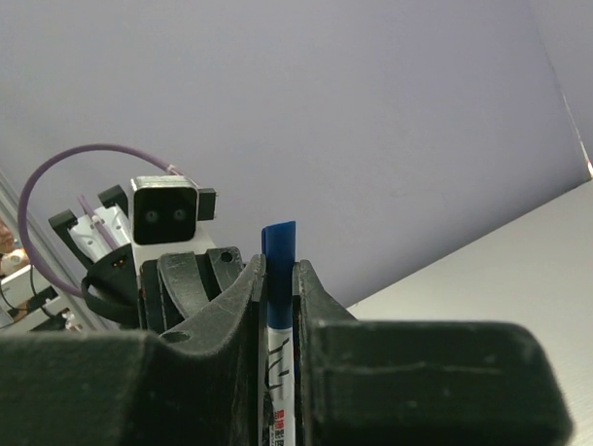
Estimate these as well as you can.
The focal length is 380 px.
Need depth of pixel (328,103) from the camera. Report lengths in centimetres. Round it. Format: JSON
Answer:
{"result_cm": 71}
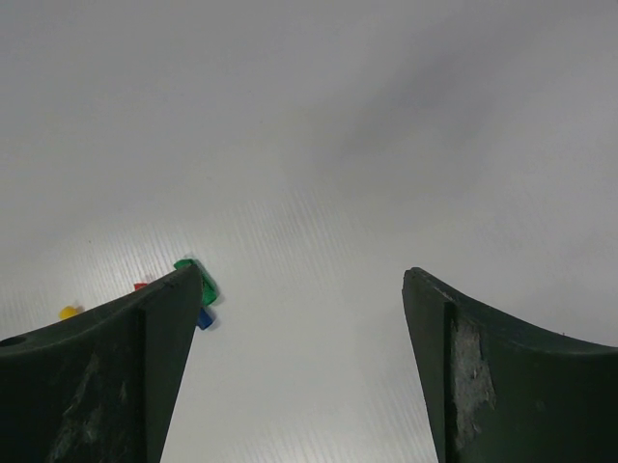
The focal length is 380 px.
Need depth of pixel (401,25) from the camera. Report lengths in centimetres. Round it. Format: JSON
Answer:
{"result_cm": 31}
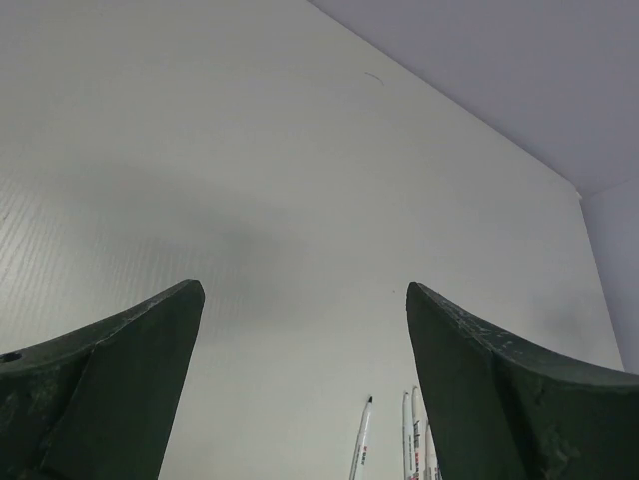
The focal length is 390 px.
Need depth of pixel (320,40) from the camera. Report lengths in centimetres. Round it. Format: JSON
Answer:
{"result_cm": 53}
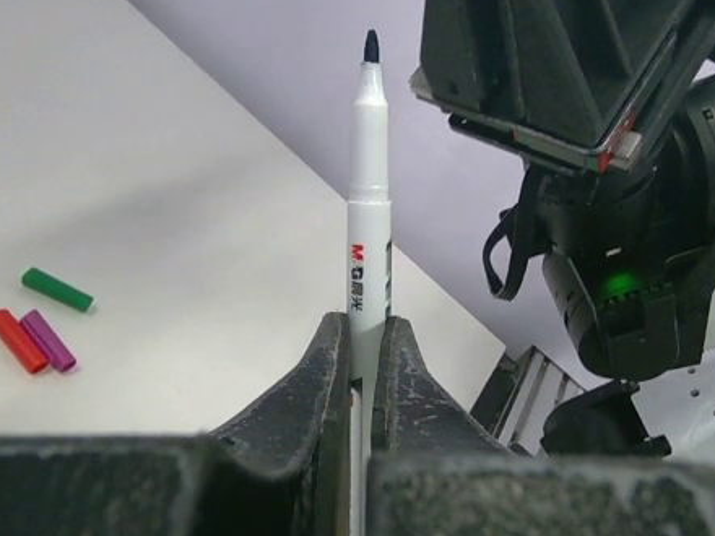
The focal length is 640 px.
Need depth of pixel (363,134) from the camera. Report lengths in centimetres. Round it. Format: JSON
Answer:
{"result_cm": 13}
